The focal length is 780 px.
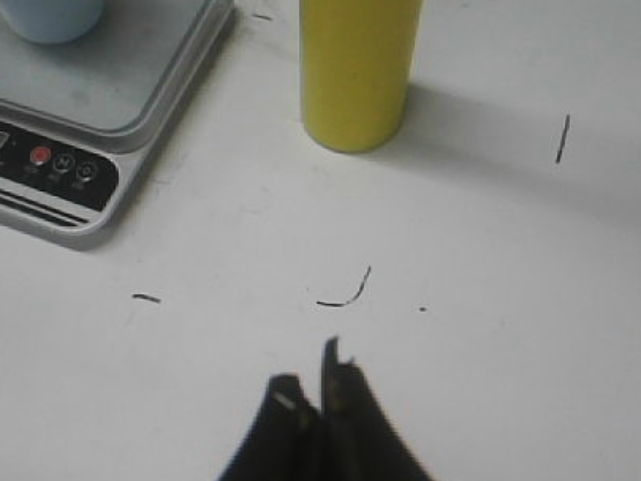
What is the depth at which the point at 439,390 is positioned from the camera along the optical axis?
0.396 metres

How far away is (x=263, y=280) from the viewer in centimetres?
42.3

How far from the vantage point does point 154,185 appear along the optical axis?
1.473 feet

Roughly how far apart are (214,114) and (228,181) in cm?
5.0

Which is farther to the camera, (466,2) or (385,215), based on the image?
(466,2)

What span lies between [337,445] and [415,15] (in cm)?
32.3

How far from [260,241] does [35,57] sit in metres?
0.169

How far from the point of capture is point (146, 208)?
1.450 feet

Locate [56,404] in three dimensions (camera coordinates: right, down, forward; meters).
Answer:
(-0.131, 0.081, 0.388)

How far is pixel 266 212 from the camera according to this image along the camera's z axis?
443 mm

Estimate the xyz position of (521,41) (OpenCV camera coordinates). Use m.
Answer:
(0.131, -0.130, 0.511)

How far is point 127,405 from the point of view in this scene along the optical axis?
38.8 centimetres

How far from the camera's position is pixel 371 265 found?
42.9 cm

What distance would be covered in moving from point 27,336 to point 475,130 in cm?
28.2

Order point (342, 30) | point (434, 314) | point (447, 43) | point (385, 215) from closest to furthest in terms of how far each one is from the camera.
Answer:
point (342, 30) → point (434, 314) → point (385, 215) → point (447, 43)

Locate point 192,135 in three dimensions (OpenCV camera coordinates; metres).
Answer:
(-0.077, -0.064, 0.467)

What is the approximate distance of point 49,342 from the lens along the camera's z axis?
0.403 metres

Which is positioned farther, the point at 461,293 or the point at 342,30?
the point at 461,293

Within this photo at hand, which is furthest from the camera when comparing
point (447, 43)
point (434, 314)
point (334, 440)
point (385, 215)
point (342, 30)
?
point (447, 43)

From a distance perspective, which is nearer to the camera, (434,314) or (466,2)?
(434,314)

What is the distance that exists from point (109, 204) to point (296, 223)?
0.338 ft

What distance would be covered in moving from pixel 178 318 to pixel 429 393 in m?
0.135

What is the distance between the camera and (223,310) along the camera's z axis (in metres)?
0.414
